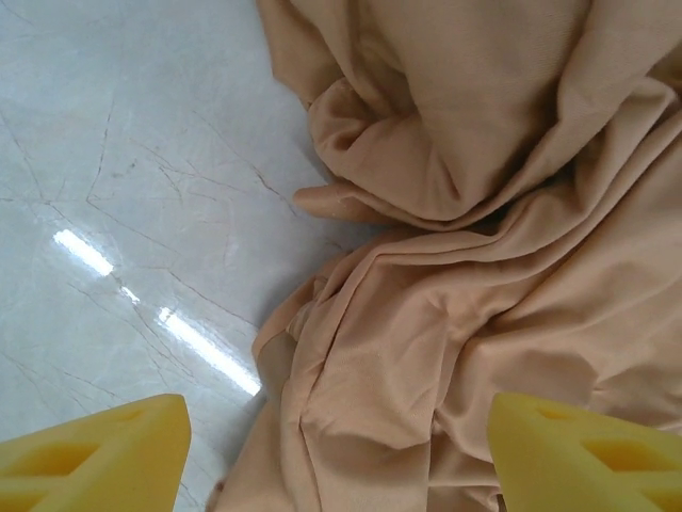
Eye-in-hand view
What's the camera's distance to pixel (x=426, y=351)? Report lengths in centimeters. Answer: Maybe 14.5 cm.
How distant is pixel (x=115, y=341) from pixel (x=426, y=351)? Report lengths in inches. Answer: Approximately 5.0 in.
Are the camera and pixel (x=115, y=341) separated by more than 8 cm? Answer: yes
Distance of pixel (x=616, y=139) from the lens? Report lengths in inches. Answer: About 4.8 in.
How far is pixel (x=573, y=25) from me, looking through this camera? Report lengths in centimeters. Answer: 10.7 cm, roughly.
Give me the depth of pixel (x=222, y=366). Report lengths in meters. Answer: Somewhere near 0.183 m.
